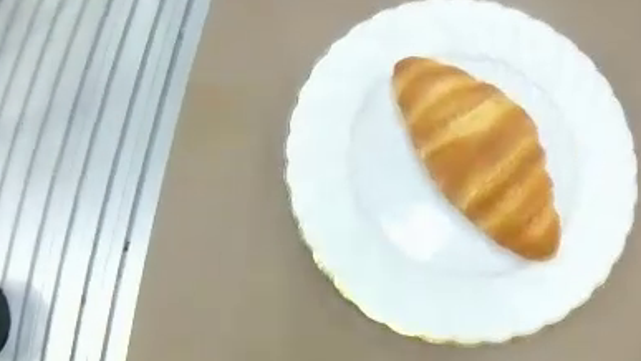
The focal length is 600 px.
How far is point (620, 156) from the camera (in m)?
0.349
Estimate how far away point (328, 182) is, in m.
0.356
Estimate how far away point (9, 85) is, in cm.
55.1
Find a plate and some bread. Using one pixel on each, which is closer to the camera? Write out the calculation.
Plate: at (386, 237), depth ≈ 35.1 cm
Bread: at (476, 141), depth ≈ 31.9 cm
Compare the depths: 31.9 < 35.1
Answer: bread
